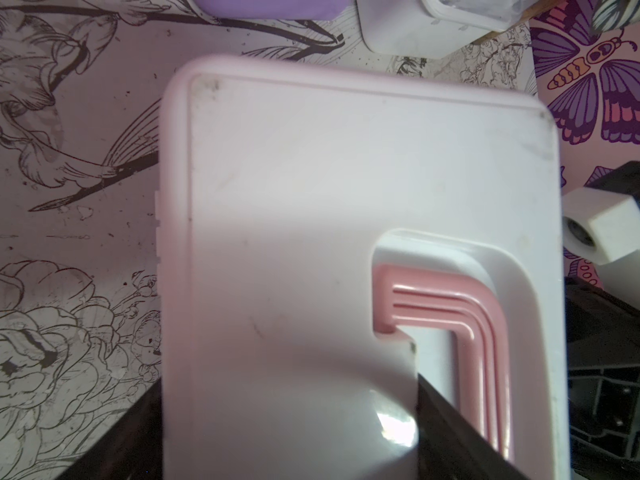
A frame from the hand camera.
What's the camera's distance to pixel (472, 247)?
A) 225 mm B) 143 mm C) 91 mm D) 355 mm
C)
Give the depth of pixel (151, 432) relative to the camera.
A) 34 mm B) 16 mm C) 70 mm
C)
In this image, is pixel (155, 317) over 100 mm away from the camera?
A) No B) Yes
B)
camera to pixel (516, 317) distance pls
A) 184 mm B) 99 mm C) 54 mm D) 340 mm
B)
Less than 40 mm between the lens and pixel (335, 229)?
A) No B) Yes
A)
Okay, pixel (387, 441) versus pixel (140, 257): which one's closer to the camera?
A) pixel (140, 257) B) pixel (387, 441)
B)
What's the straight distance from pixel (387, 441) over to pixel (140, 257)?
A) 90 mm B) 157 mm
B)
